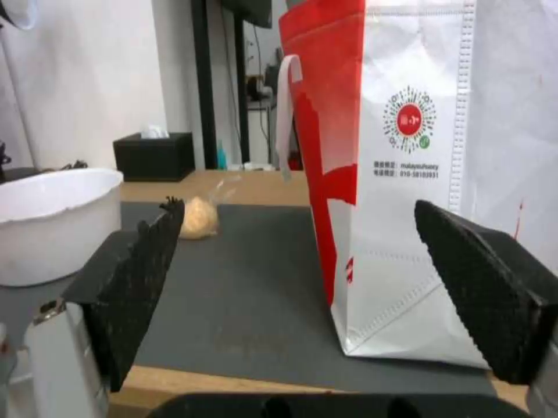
Prompt: Using depth, how far is pixel column 461, row 205 from pixel column 268, row 99 (cm)?
Response: 203.9 centimetres

Prompt: Between pixel column 383, row 201 and pixel column 189, row 18, what's the distance (cm)?
Response: 102.0 centimetres

Prompt: Tell me which of pixel column 189, row 18 and pixel column 370, row 49 sits nearer to the lens.
Response: pixel column 370, row 49

Prompt: How far is pixel column 171, row 56 located from pixel column 475, row 101 (cm)?
Response: 93.6 centimetres

Prompt: camera to pixel column 383, row 201 distance pls
[cm]
Response: 27.0 centimetres

Prompt: how far away is pixel column 268, row 99 from the camera in this shot
[cm]
Response: 217.8 centimetres

Prompt: Which of the two, pixel column 171, row 56 or pixel column 461, row 205, is further from the camera?
Response: pixel column 171, row 56

Prompt: Find the distance between pixel column 475, row 101 and the camera. [cm]
Response: 24.2 centimetres

